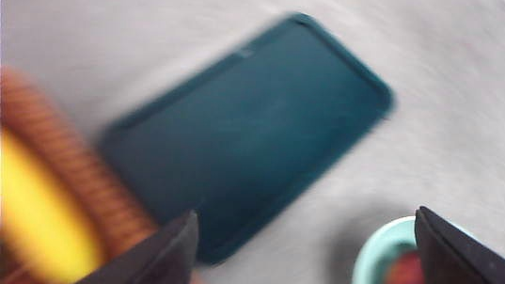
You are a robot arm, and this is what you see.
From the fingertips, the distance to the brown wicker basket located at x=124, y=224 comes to 9 in.
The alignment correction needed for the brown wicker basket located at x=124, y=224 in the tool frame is 5 in left and 4 in down.
